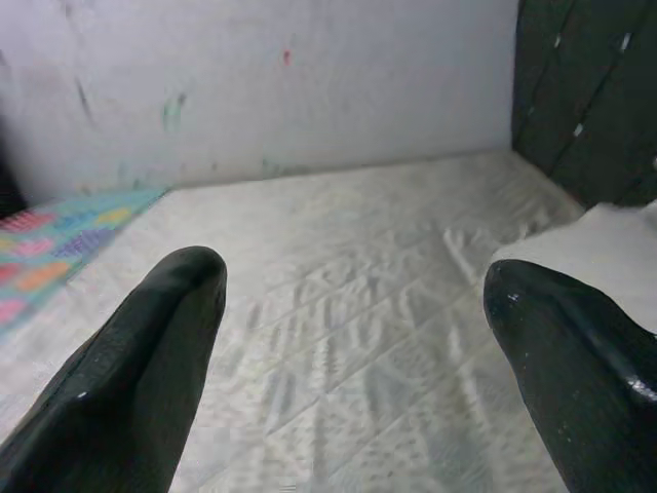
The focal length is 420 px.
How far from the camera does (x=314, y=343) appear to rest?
663 millimetres

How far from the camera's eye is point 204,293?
0.086 metres

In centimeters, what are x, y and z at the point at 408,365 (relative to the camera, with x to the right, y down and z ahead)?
(10.3, 17.1, 59.9)

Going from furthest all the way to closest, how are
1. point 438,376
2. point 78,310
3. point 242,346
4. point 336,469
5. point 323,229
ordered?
point 323,229 → point 78,310 → point 242,346 → point 438,376 → point 336,469

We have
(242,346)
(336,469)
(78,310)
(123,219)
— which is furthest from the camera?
(123,219)

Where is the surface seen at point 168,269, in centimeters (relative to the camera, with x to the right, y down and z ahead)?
(-3.4, 0.5, 8.4)

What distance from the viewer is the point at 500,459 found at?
46.2 centimetres

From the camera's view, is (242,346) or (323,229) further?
(323,229)

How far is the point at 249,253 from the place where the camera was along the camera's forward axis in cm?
95.9

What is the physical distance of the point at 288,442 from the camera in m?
0.511

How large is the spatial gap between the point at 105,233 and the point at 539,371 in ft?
4.304

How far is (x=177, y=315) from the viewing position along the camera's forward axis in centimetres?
7.2

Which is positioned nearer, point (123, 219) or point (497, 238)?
point (497, 238)

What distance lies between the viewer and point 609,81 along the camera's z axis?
0.787m

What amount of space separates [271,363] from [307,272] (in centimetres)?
25.3

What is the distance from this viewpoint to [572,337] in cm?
6.9

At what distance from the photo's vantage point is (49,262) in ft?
3.501

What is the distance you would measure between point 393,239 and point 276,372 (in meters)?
0.427

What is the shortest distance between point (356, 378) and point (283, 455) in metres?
0.145

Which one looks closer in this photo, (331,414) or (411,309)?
(331,414)

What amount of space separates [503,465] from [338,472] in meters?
0.182

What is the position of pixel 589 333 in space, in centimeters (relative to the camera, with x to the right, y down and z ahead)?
(4.0, 1.4, 6.6)
